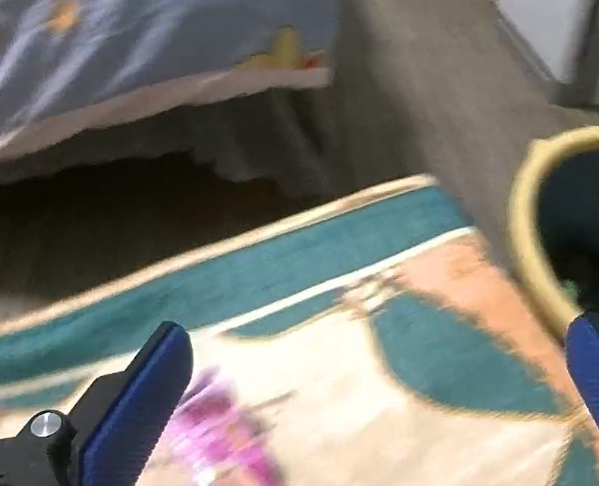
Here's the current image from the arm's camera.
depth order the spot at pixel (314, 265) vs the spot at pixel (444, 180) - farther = the spot at pixel (444, 180)
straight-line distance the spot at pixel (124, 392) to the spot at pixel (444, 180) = 26.5 inches
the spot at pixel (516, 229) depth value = 11.9 inches
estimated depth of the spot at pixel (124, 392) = 3.5 inches
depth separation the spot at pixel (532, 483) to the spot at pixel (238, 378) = 2.9 inches
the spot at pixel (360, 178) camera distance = 28.3 inches
